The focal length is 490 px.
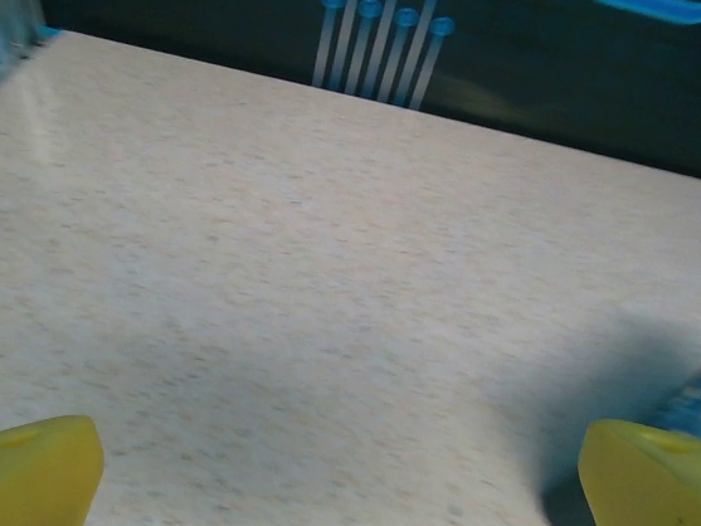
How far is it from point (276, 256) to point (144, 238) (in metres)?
0.093

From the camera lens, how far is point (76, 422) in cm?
8.5

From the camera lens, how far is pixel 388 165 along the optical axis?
0.459 m

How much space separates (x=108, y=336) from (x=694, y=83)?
59.1 cm

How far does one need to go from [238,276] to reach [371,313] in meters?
0.095

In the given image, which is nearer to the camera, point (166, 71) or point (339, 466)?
point (339, 466)

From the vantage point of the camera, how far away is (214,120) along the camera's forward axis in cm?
44.7

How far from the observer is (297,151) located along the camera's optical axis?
443 millimetres

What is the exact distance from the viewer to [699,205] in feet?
1.755

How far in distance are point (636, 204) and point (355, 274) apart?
33.1 centimetres

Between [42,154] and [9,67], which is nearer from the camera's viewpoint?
[42,154]

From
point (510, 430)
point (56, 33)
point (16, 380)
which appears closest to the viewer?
point (16, 380)

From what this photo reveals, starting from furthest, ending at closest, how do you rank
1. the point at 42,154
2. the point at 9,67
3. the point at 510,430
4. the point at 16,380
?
the point at 9,67 → the point at 42,154 → the point at 510,430 → the point at 16,380

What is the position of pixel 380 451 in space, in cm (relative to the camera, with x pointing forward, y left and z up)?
(27.5, -1.7, -10.6)

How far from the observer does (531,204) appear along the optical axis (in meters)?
0.467

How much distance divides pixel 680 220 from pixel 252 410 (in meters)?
0.471

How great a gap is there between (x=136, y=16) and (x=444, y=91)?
337 mm

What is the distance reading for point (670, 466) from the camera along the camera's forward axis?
0.072m

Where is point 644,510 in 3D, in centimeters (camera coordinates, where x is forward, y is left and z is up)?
(7.7, -4.6, -3.9)

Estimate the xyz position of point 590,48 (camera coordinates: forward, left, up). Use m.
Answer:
(0.495, -0.240, 0.215)

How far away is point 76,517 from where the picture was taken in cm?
8.5

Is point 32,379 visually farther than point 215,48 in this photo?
No

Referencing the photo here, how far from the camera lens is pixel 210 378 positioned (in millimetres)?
280
